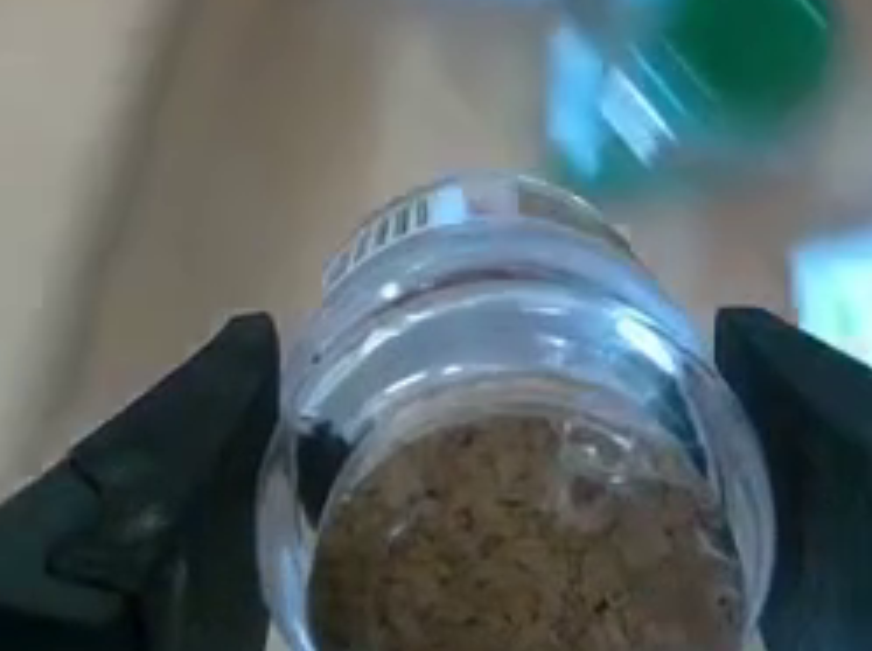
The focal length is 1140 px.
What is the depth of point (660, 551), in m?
0.077
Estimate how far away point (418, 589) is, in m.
0.078
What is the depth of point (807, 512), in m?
0.081
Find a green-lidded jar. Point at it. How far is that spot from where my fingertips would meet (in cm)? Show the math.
Where the fingertips would meet: at (490, 362), depth ≈ 11.0 cm
Green-lidded jar: at (709, 82), depth ≈ 23.4 cm
Ahead = object depth - fingertip depth = 23.4 - 11.0 = 12.4 cm
Right of the fingertips ≈ 5.7 cm
Down from the fingertips ≈ -3.6 cm
Distance = √(ahead² + right² + down²) = √(12.4² + 5.7² + (-3.6)²) = 14.1 cm
